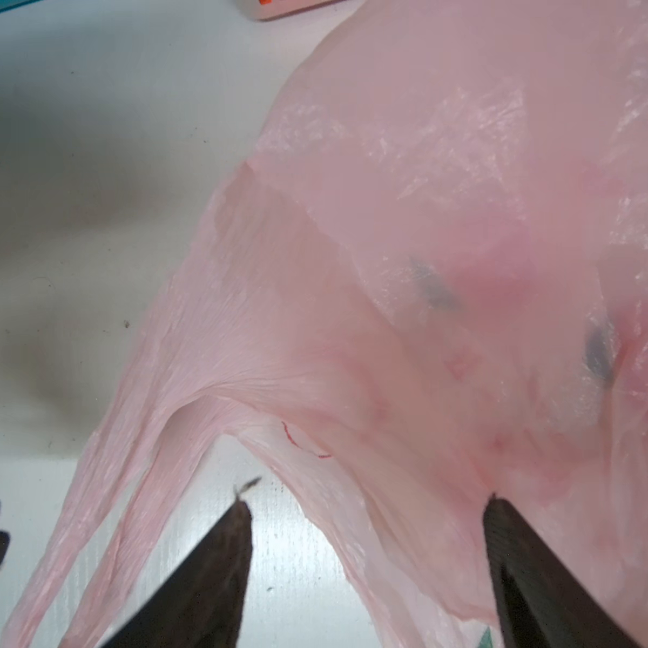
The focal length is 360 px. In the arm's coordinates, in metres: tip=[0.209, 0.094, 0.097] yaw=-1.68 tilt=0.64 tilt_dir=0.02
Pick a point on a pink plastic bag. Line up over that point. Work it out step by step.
Pink plastic bag: pixel (445, 316)
Spot straight below the gripper: (381, 455)
Offset right in the picture ≈ 0.032 m
Offset up in the picture ≈ 0.064 m
Picture right, in the arm's axes = (cos(yaw), sin(yaw)) = (cos(-1.68), sin(-1.68)) = (-0.109, -0.994)
Picture up, in the arm's axes = (-sin(yaw), cos(yaw)) = (0.994, -0.109)
Move = offset right × picture right + offset up × picture up = 0.032 × (-0.109, -0.994) + 0.064 × (0.994, -0.109) = (0.060, -0.039) m
Target = tip + move = (0.209, 0.094) + (0.060, -0.039) = (0.269, 0.055) m
Distance to move = √(0.060² + (-0.039)²) = 0.072 m
Lined up before moving (within 0.02 m)? 0.072 ≥ 0.02, so no
